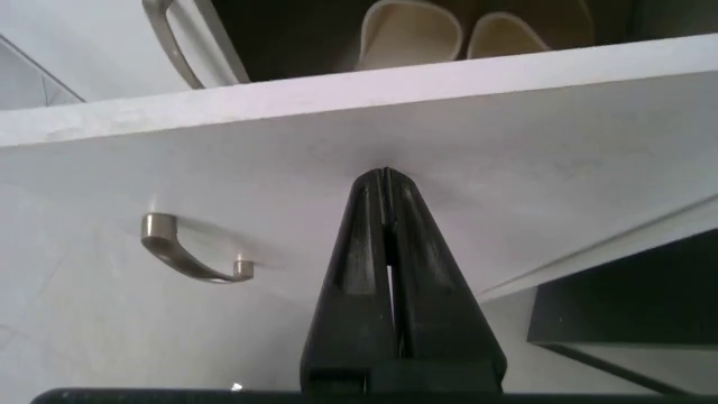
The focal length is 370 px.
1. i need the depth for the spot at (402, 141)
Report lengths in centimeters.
Maybe 14 cm.
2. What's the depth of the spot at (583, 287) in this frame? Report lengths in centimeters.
69 cm, roughly.
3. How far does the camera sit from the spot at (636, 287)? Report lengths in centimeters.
53 cm or so.
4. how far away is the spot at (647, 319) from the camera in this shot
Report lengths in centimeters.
The spot at (647, 319) sits about 49 cm away.
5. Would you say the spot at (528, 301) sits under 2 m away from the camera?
Yes
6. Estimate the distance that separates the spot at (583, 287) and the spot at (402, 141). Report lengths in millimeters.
That's roughly 710 mm.
